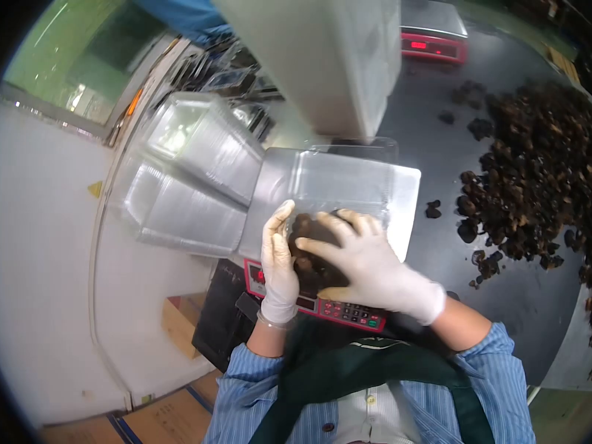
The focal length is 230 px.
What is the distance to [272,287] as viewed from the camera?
271 mm

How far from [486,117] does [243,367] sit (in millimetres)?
690

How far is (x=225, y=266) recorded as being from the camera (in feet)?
2.856

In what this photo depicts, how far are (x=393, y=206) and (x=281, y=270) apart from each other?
19.7cm

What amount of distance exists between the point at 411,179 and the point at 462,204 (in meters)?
0.149

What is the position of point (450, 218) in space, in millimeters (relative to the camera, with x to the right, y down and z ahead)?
(302, -8, 372)

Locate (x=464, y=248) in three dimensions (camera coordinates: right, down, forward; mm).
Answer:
(326, 50, 353)

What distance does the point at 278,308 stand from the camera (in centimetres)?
27.7

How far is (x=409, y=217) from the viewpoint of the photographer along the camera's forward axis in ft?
1.048

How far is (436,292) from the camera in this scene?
22.0cm

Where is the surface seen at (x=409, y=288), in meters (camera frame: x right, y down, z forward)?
(0.125, 0.074, 0.222)

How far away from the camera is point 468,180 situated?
1.168 feet

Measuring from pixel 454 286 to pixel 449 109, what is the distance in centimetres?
39.3

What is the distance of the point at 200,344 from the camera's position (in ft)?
2.715

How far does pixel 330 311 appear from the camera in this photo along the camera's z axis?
39.9 centimetres

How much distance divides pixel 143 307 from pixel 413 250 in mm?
1170

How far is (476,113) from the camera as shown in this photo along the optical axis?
35.7cm

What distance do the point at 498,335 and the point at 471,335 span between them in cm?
4.6
